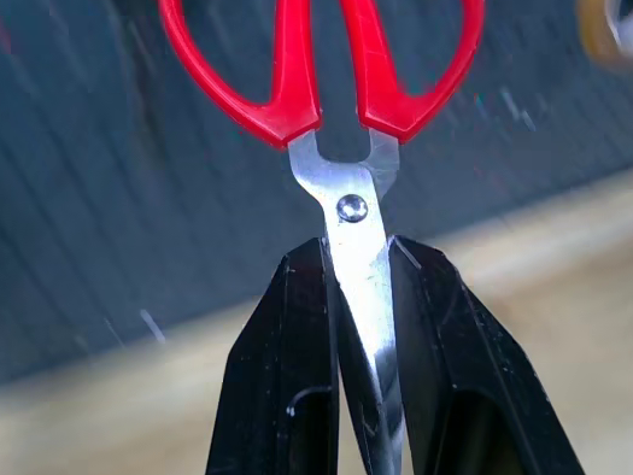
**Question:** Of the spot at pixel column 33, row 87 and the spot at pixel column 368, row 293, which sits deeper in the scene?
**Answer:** The spot at pixel column 33, row 87

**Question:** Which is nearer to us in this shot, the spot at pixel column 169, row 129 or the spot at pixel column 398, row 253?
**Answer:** The spot at pixel column 398, row 253

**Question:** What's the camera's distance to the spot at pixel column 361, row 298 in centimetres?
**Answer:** 9.5 centimetres

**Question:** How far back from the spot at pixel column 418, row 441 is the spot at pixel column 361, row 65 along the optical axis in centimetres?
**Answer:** 3.9 centimetres

